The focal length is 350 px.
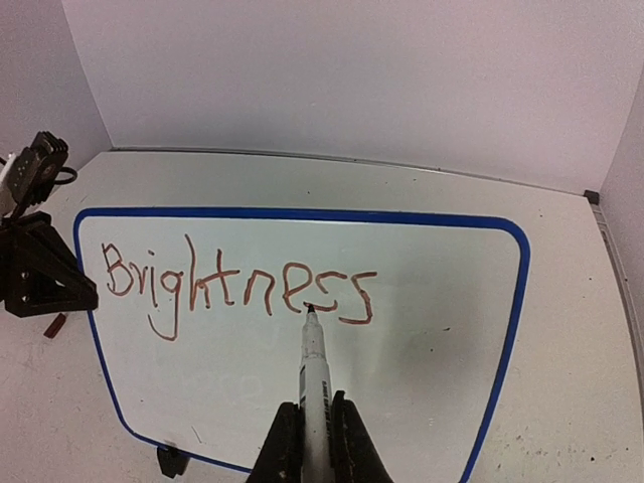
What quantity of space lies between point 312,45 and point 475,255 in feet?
1.570

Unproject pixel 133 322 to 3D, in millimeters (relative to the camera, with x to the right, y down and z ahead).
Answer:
(-129, 58, 221)

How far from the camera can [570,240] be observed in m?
0.398

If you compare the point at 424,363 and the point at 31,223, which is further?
the point at 31,223

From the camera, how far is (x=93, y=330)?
0.234 metres

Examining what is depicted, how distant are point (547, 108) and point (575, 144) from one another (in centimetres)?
8.1

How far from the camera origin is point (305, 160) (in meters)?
0.607

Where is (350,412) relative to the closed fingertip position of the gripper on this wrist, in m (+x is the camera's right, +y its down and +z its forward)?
(0.008, -0.005, -0.008)

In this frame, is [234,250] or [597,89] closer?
[234,250]

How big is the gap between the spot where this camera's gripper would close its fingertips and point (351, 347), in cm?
9.9

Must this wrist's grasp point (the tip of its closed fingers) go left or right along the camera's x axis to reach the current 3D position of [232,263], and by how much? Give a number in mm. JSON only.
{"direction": "left", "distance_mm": 48}

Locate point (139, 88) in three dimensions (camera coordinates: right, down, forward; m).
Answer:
(-0.408, -0.358, 0.685)

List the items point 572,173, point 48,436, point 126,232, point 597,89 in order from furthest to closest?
point 572,173 > point 597,89 > point 48,436 > point 126,232

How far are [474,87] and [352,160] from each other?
0.260 meters

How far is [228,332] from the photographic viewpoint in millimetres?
205

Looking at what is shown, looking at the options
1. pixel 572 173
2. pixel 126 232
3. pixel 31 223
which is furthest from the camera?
pixel 572 173

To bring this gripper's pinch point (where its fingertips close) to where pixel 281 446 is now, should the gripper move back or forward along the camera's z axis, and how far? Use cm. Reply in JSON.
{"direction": "back", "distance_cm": 2.6}

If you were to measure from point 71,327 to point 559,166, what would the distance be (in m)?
0.793

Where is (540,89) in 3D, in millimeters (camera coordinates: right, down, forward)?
(341, -229, 411)

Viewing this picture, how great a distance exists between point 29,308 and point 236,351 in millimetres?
181

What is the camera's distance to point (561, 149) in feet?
1.498

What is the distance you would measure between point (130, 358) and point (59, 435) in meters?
0.198

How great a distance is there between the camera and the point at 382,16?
17.07 inches

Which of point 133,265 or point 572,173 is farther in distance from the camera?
point 572,173

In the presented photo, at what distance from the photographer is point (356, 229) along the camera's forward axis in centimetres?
17.4

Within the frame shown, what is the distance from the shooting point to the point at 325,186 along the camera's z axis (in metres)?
0.544

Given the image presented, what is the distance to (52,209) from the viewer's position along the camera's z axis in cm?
62.4
